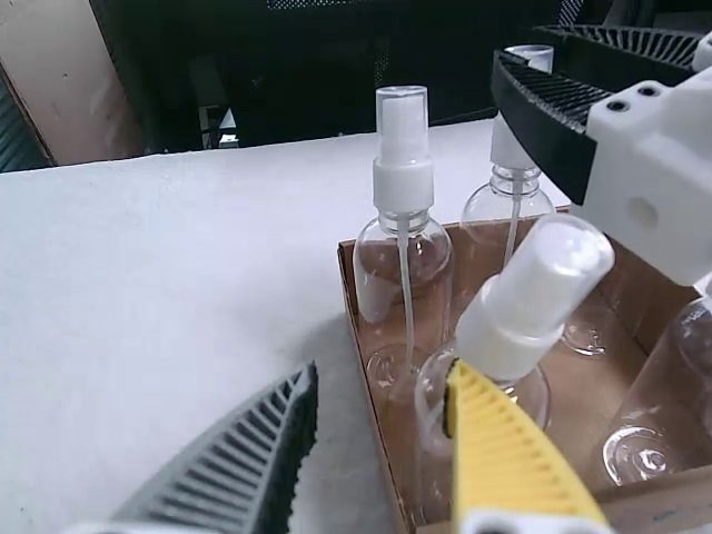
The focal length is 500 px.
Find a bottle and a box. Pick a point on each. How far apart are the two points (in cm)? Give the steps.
Bottle: pixel (404, 249), depth: about 20.5 cm
Box: pixel (673, 503), depth: about 17.2 cm
Gap across the image: about 12.6 cm
Depth gap = 20.5 - 17.2 = 3.3 cm
Distance = sqrt(gap across the image^2 + depth gap^2) = sqrt(12.6^2 + 3.3^2) = 13.0 cm
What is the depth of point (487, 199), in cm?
22.6
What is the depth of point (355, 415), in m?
0.26
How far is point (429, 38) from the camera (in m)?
0.57
